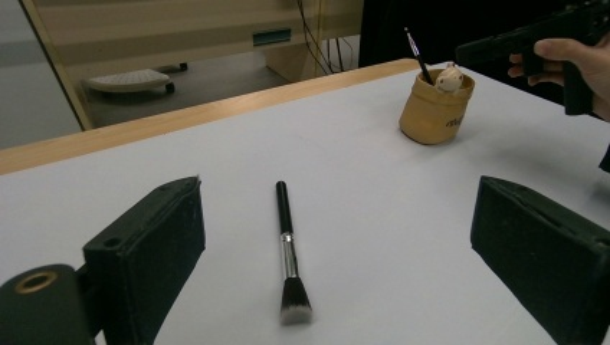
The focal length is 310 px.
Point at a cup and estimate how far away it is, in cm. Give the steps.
Position in the image: (435, 107)
Edges: (409, 96), (462, 116)
Size in the image = √((462 - 409)² + (116 - 96)²) = 57 px
True size ≈ 7.0 cm
Distance = focal length × true size / size in the image = 310 × 7.0 / 57 = 38.1 cm
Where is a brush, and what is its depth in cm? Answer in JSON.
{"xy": [295, 312], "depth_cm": 22.1}
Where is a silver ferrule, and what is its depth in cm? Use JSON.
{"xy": [287, 239], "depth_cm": 27.3}
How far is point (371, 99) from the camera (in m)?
0.516
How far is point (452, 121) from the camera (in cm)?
39.7
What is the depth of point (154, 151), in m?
0.381
